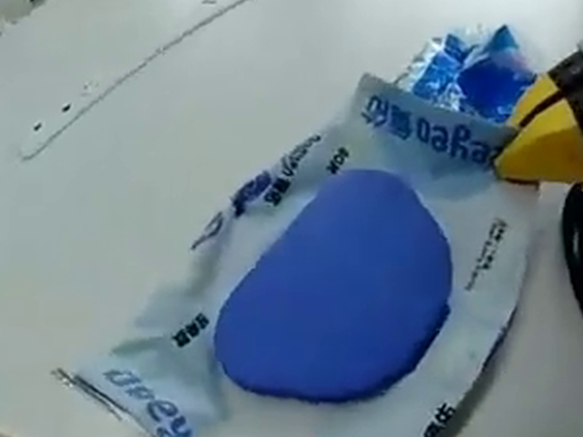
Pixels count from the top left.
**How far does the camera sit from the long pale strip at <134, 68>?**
349 millimeters

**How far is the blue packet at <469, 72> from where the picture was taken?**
228 millimeters

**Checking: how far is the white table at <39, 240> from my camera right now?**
240 millimeters

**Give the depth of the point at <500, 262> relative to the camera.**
159 millimeters

